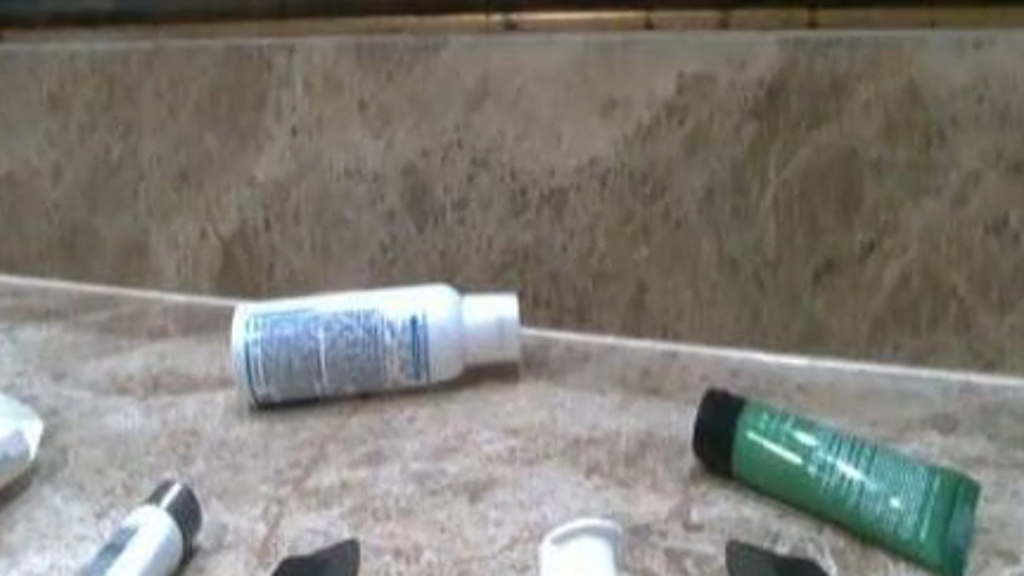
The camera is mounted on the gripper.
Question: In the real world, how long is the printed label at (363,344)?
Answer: 85 millimeters.

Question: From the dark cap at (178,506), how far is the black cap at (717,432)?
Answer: 209 millimeters.

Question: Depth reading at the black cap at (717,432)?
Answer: 309 millimeters.

